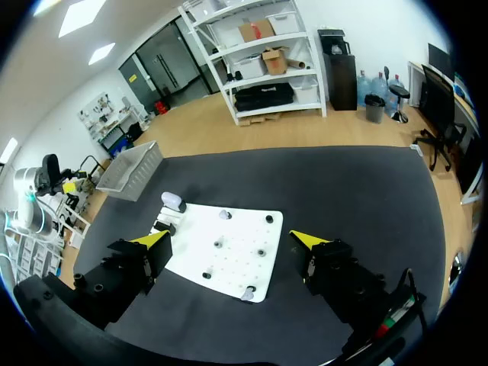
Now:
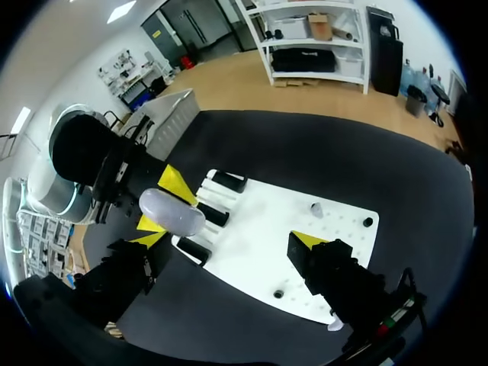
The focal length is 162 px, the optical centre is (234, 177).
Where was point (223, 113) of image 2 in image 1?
[178, 160]
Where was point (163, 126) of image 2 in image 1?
[135, 172]
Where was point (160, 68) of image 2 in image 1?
[136, 113]
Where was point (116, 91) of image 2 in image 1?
[96, 135]
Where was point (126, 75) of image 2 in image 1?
[105, 119]
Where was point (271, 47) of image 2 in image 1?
[233, 89]
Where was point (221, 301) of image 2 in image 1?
[173, 289]
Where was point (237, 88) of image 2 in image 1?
[206, 131]
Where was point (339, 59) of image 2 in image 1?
[295, 89]
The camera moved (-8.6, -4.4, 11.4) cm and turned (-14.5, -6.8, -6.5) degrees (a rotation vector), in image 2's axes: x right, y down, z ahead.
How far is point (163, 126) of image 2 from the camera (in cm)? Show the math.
In image 1: (135, 172)
Lens distortion: too large to triangulate
Depth ≈ 37.0 cm
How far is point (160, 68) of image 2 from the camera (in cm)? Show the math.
In image 1: (136, 113)
Lens distortion: too large to triangulate
Depth ≈ 370.1 cm
